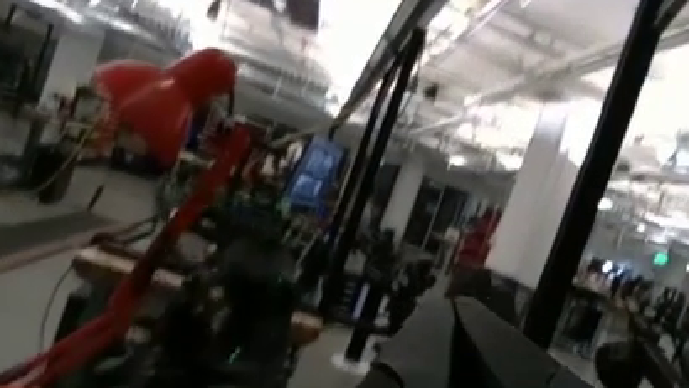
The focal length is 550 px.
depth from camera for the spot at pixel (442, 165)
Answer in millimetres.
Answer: Depth: 5102 mm.
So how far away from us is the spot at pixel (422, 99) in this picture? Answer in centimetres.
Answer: Approximately 516.5 cm.
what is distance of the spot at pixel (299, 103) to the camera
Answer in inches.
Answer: Maybe 195.1 in.
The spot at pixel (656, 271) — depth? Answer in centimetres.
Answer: Roughly 448.8 cm from the viewpoint.
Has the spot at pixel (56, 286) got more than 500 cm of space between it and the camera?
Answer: no
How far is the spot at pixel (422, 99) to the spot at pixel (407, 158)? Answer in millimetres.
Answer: Around 572 mm, point to point.
